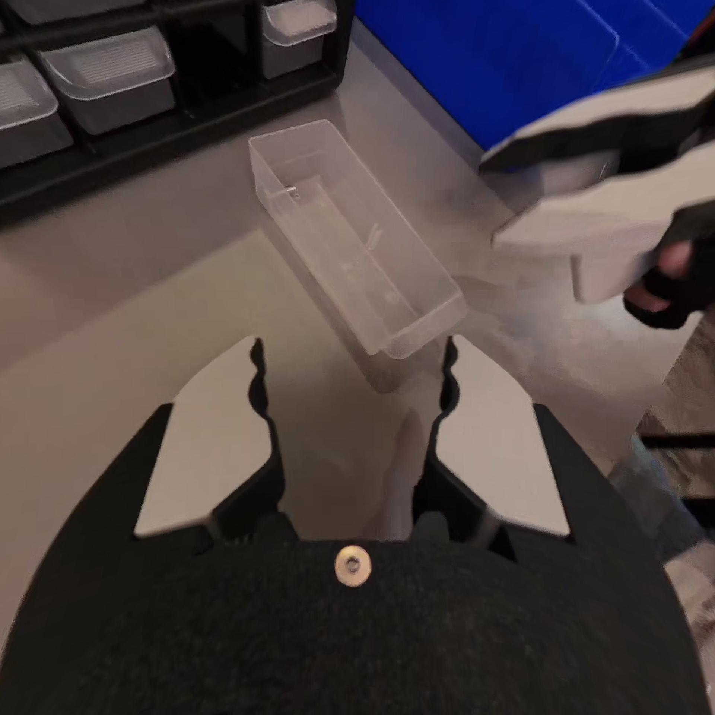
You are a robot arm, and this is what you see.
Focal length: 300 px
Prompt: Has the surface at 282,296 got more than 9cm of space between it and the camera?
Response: Yes.

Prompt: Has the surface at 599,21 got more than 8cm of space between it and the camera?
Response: Yes.

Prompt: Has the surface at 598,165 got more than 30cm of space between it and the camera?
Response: No.

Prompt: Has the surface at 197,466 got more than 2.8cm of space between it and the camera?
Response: Yes.

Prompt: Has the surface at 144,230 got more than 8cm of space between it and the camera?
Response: Yes.

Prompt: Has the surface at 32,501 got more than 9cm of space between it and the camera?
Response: Yes.

